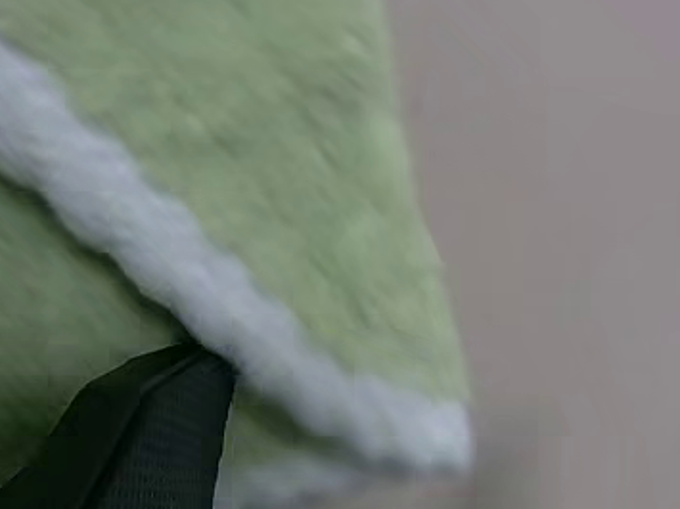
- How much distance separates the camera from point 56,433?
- 7.1 cm
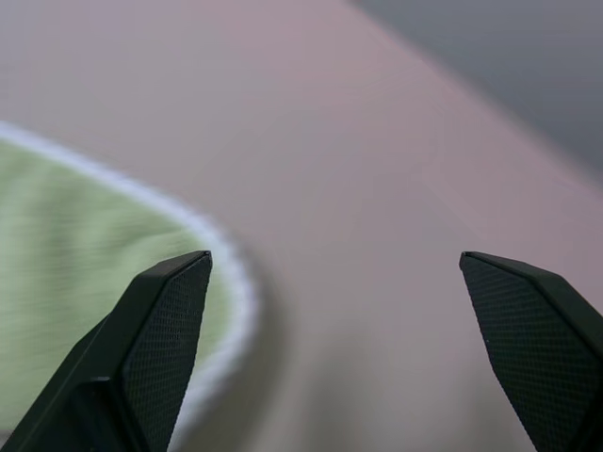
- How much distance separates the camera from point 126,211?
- 17.1 cm
